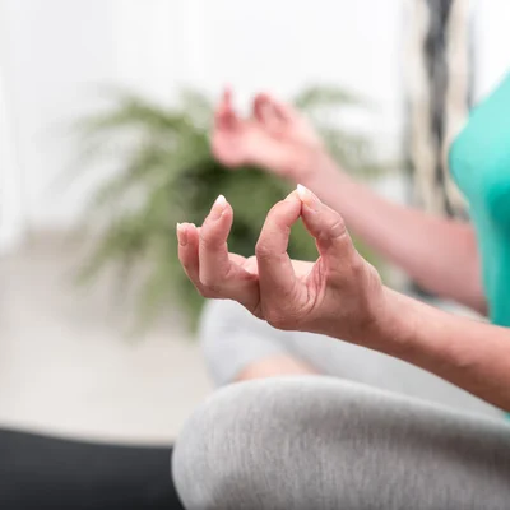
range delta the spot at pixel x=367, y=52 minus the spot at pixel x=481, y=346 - 6 feet.
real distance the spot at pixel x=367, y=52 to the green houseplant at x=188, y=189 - 2 feet.
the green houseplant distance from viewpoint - 8 feet.
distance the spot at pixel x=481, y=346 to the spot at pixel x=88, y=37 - 7 feet.
